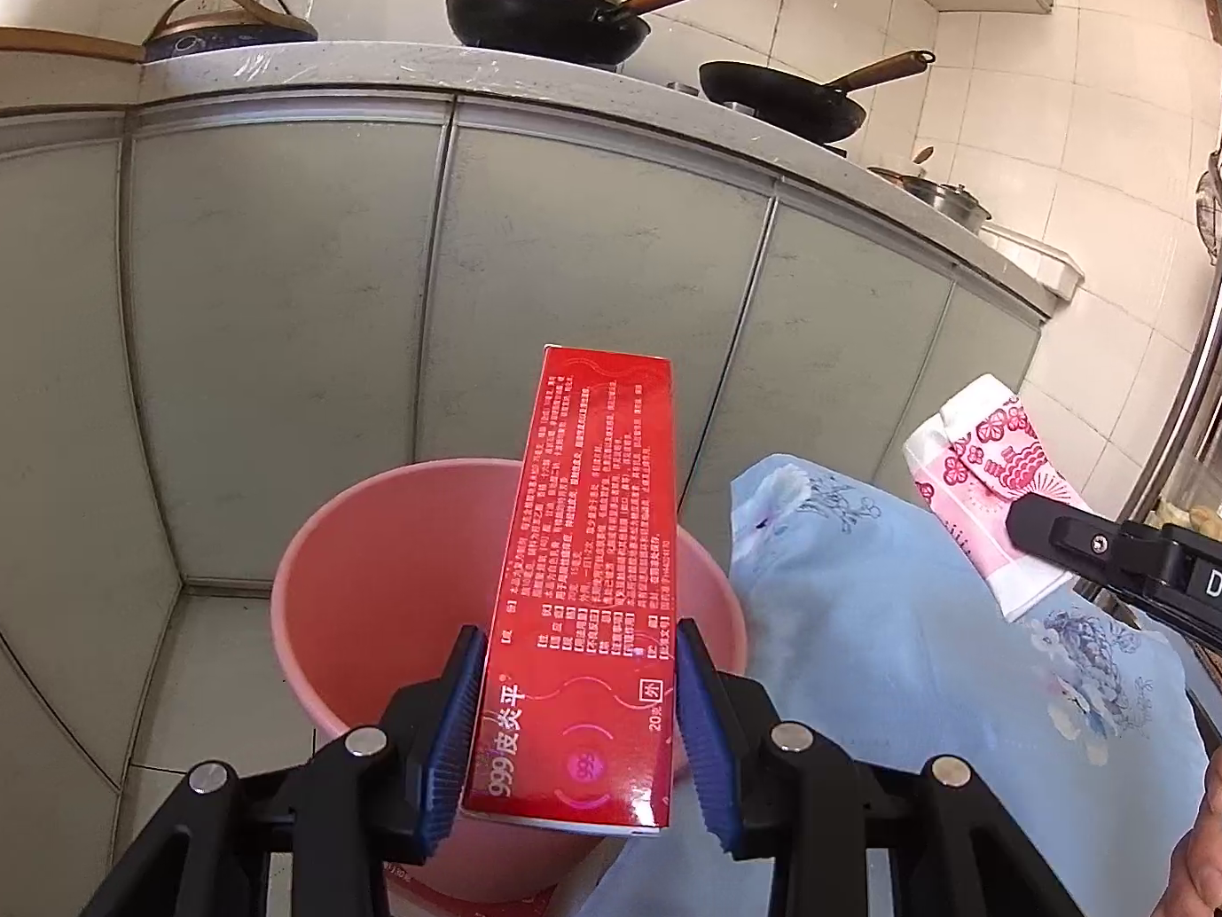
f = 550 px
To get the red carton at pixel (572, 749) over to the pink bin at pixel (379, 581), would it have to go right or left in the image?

left

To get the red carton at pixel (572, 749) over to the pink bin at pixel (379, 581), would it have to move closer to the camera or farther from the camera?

farther

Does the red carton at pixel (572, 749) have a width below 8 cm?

yes

